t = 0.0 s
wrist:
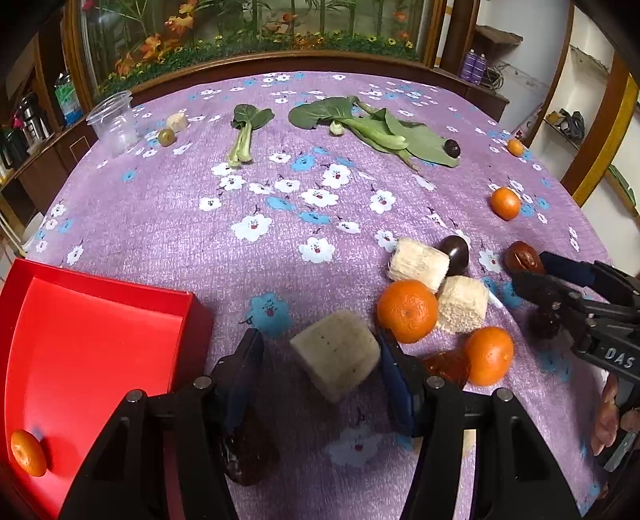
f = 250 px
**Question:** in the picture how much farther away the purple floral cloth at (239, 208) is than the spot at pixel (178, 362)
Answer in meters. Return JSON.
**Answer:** {"estimate_m": 0.089}

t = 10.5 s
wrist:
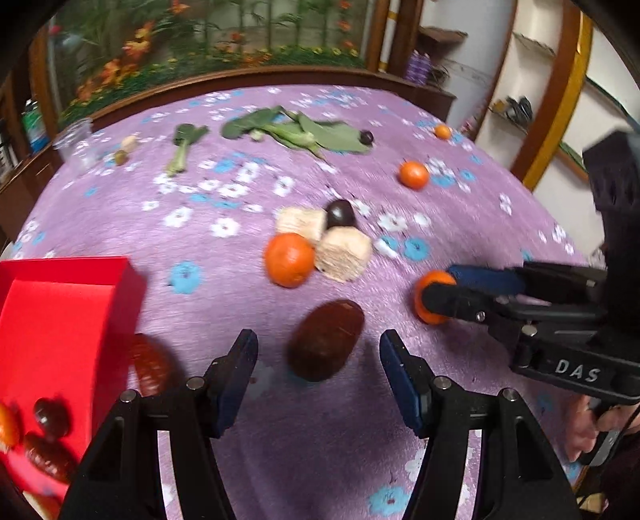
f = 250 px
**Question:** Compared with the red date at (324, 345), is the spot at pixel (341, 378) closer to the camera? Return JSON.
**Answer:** {"estimate": false}

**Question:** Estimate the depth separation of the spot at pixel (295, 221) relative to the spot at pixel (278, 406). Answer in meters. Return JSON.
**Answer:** {"estimate_m": 0.046}

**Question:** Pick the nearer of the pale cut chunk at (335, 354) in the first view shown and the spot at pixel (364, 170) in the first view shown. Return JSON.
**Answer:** {"estimate": "pale cut chunk at (335, 354) in the first view shown"}

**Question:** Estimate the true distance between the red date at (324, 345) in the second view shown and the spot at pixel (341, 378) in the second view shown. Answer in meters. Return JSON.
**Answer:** {"estimate_m": 0.038}

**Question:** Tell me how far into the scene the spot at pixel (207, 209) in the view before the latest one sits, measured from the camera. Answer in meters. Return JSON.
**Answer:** {"estimate_m": 0.176}

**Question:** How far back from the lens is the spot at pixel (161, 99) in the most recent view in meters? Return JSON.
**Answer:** {"estimate_m": 0.751}

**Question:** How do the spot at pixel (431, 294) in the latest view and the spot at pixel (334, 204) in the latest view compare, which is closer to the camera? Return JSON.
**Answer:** {"estimate": "spot at pixel (431, 294) in the latest view"}

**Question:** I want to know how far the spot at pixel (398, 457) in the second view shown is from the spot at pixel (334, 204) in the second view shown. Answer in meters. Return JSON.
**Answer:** {"estimate_m": 0.173}

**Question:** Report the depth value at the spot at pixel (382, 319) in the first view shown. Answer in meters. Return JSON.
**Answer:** {"estimate_m": 0.120}

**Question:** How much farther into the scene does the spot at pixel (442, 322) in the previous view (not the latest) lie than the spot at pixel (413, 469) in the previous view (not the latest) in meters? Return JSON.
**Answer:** {"estimate_m": 0.042}

